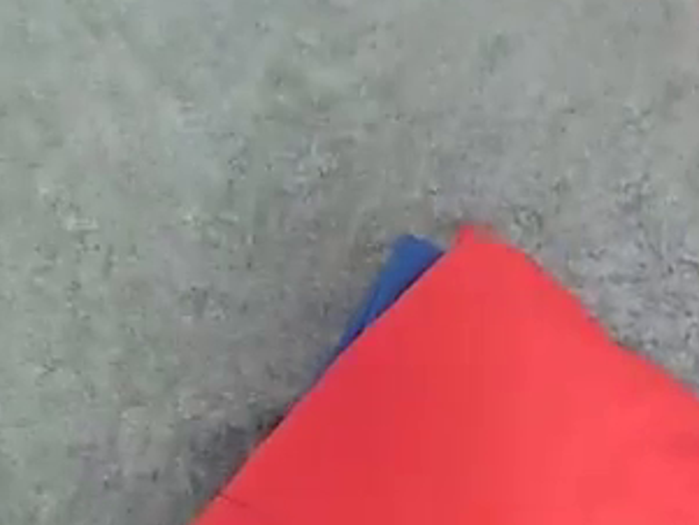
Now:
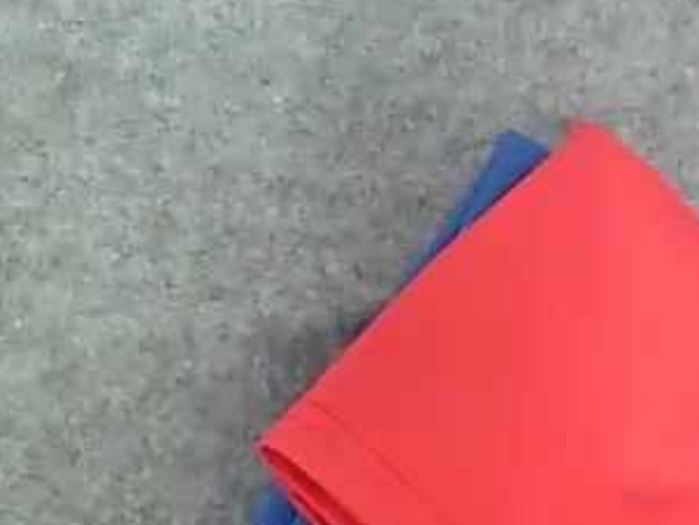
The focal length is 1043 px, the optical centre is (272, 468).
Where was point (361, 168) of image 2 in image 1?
[269, 276]
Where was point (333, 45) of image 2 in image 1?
[237, 166]
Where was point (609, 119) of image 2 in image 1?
[498, 219]
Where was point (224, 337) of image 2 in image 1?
[147, 440]
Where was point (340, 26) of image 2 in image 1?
[243, 149]
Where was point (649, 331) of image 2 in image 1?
[541, 413]
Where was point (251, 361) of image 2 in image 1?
[174, 461]
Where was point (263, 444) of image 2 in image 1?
out of view
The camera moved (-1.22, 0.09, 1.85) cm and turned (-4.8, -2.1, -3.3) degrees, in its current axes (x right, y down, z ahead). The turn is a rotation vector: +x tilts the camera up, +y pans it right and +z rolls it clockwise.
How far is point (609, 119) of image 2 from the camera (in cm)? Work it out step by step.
In image 1: (498, 219)
Lens distortion: small
With the camera's turn undone = (498, 219) rotated by (4.8, 2.1, 3.3) degrees = (561, 137)
Disparity in x = 561 - 609 = -48 px
Pixels from centre = 561 - 272 = 289 px
Depth = (focal length * move right - pixels from centre * move ahead) / disparity = (1043 * (-1.22) - 289 * 1.85) / (-48) = (-1272.46 - 534.65) / (-48) = -1807.11 / (-48) = 37.6 cm
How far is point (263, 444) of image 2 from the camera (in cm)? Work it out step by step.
In image 1: out of view, so can't triangulate
Depth ≈ 28.9 cm
